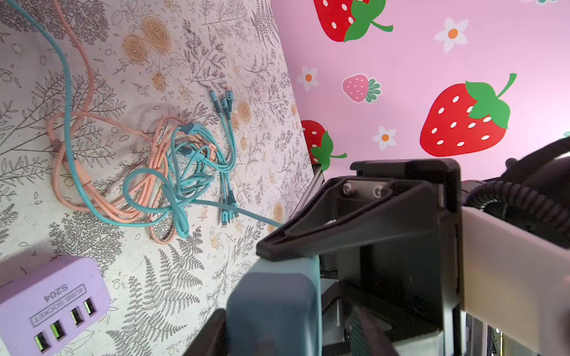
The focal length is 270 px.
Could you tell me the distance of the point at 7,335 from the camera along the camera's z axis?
17.7cm

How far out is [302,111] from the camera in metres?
0.740

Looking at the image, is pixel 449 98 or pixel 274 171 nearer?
pixel 274 171

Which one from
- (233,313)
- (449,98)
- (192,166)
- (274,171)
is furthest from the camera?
(449,98)

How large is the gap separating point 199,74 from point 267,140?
0.610 ft

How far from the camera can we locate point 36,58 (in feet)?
0.723

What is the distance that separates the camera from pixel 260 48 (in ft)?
1.750

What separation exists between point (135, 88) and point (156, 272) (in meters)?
0.189

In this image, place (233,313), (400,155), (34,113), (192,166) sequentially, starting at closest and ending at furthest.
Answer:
(233,313), (34,113), (192,166), (400,155)

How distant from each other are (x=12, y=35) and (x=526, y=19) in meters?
0.743

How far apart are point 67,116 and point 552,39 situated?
759 millimetres

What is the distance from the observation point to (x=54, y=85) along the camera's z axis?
23.0cm

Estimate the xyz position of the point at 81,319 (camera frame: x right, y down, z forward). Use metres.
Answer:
(-0.153, 0.100, 0.214)

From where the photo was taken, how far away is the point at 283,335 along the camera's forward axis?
0.078 meters

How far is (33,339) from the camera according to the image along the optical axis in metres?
0.187

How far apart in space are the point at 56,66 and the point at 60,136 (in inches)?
2.21

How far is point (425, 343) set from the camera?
112 millimetres

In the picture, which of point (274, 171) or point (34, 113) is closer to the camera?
point (34, 113)

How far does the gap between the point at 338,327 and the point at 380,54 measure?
609mm

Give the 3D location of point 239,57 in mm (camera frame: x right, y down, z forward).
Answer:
(-80, -198, 468)

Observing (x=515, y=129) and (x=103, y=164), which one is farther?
(x=515, y=129)

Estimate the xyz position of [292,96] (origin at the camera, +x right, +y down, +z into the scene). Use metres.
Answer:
(0.019, -0.189, 0.653)

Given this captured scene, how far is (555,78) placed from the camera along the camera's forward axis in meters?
0.502
